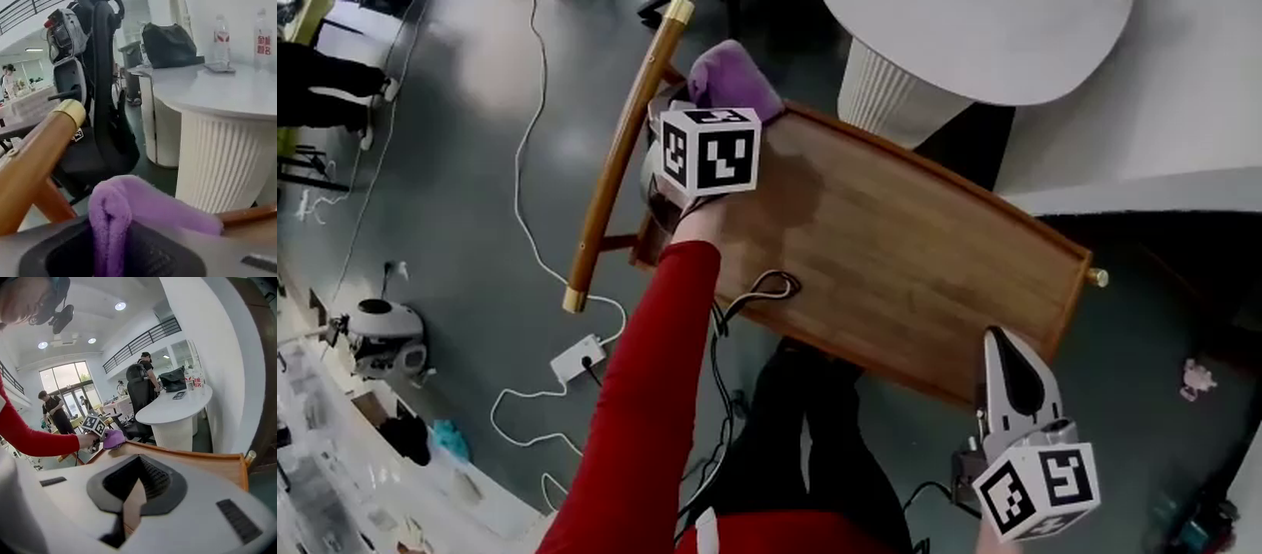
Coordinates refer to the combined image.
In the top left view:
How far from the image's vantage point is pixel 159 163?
1231mm

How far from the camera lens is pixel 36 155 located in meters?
0.074

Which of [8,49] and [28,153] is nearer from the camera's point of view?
[28,153]

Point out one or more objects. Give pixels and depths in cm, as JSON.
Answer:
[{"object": "black bag", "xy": [168, 45], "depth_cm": 62.5}, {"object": "black office chair", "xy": [97, 82], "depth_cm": 39.9}]

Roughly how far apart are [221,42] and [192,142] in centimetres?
46.0

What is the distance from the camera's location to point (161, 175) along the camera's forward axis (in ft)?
3.762

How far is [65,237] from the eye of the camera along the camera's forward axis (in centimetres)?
6.5

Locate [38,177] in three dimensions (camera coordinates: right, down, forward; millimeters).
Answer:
(-59, 23, 72)

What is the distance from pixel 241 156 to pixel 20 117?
4.257 feet

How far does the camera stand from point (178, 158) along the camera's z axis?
1148mm

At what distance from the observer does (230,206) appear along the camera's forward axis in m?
0.335

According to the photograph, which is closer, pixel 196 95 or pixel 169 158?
pixel 196 95

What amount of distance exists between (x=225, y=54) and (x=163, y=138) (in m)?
0.691

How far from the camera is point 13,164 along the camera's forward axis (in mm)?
64

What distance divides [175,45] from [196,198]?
644 mm

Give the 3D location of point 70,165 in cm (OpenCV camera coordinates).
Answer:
(-29.6, 12.1, 58.6)

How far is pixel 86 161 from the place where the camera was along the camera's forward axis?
60.0 centimetres

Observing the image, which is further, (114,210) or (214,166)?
(214,166)
